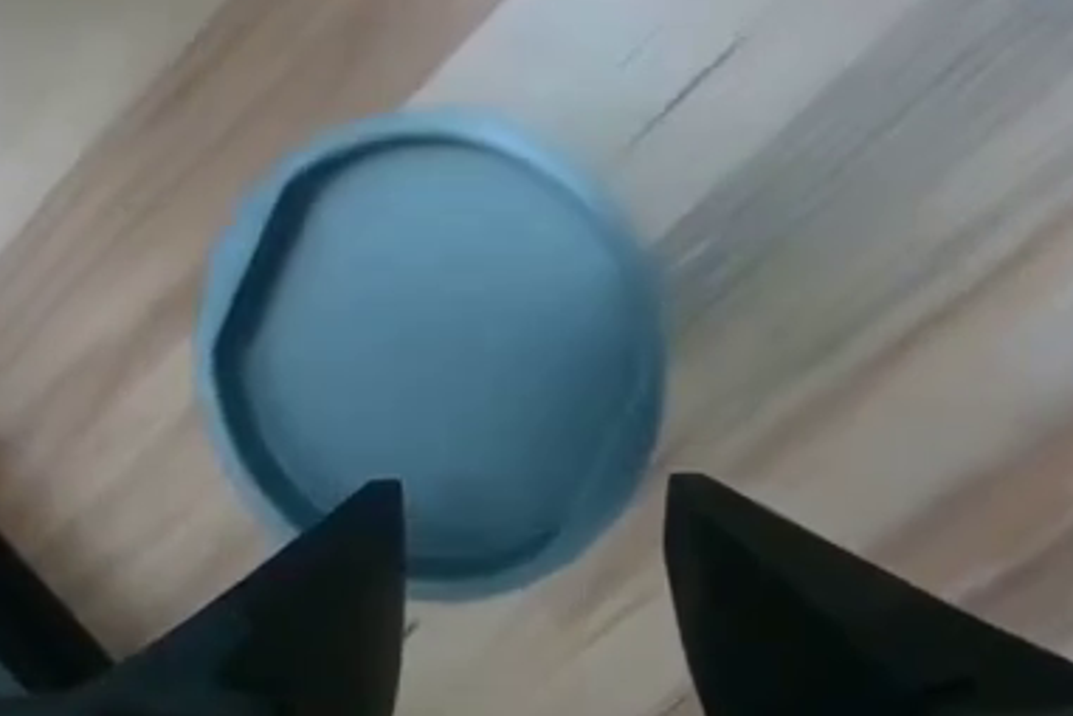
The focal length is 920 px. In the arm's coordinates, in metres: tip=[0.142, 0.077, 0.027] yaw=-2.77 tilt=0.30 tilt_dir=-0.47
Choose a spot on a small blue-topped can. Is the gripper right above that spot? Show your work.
Small blue-topped can: pixel (426, 350)
Where the gripper would land: (550, 472)
Gap right in the picture ≈ -0.017 m
Gap up in the picture ≈ 0.017 m
Picture right, in the arm's axes = (cos(yaw), sin(yaw)) = (cos(-2.77), sin(-2.77)) = (-0.932, -0.363)
Picture up, in the arm's axes = (-sin(yaw), cos(yaw)) = (0.363, -0.932)
Move = gap right × picture right + gap up × picture up = -0.017 × (-0.932, -0.363) + 0.017 × (0.363, -0.932) = (0.022, -0.010) m
New position = tip + move = (0.142, 0.077) + (0.022, -0.010) = (0.164, 0.067) m
Distance to move = √(0.022² + (-0.010)²) = 0.024 m
Lined up (within 0.02 m)? 0.024 ≥ 0.02, so no
